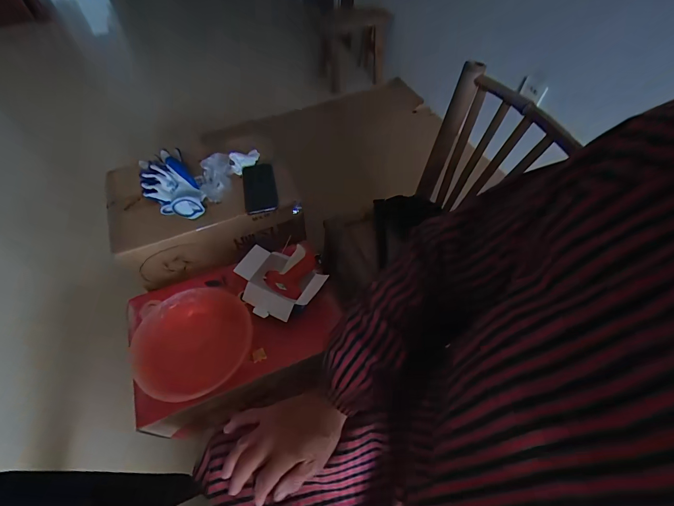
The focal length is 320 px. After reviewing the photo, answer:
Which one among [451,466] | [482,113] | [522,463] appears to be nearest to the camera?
[522,463]

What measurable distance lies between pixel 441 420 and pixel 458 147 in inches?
23.59

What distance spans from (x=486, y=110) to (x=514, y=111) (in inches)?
2.29

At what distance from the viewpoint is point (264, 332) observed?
2.278 feet

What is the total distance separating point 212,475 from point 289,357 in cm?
32.6

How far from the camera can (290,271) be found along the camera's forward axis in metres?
0.75

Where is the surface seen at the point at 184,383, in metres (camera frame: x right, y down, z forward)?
(-0.308, 0.264, 0.645)

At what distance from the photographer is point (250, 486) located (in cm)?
37.7

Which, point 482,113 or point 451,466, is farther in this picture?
point 482,113

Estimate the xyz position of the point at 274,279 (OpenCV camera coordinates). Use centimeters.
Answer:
(-14.7, 6.1, 75.3)

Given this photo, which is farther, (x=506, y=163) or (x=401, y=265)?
(x=506, y=163)

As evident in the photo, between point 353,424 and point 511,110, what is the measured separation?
0.66 m

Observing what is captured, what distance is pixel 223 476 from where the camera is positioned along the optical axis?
1.231 feet

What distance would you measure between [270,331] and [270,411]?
0.986 feet

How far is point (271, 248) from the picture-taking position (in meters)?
0.83

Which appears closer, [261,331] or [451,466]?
[451,466]

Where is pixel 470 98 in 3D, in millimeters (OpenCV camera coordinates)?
(302, -348, 720)

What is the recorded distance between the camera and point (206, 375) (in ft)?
2.17

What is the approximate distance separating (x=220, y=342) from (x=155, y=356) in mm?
125

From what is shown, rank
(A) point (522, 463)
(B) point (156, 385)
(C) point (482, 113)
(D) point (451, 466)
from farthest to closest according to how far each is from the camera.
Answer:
1. (C) point (482, 113)
2. (B) point (156, 385)
3. (D) point (451, 466)
4. (A) point (522, 463)

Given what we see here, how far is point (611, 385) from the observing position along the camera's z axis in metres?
0.27

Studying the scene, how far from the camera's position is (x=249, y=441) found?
36.9 centimetres

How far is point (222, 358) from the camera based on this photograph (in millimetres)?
673
